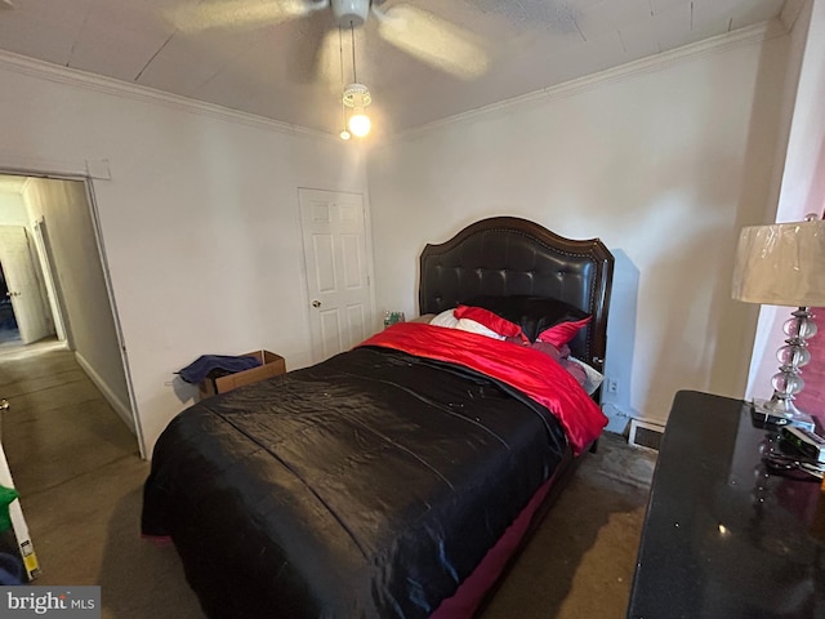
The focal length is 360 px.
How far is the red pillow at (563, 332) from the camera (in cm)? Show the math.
Edge pixels: (538, 342), (589, 317)
Real span ≈ 35.7 cm
Span in pixels = √((589 − 538)² + (342 − 317)²) = 57 px
Depth = focal length × real span / span in pixels = 360 × 35.7 / 57 = 225.5 cm
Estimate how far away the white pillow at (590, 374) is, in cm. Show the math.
Edge pixels: (571, 356), (592, 394)
Real span ≈ 28.0 cm
Span in pixels = √((592 − 571)² + (394 − 356)²) = 43 px
Depth = focal length × real span / span in pixels = 360 × 28.0 / 43 = 234.4 cm
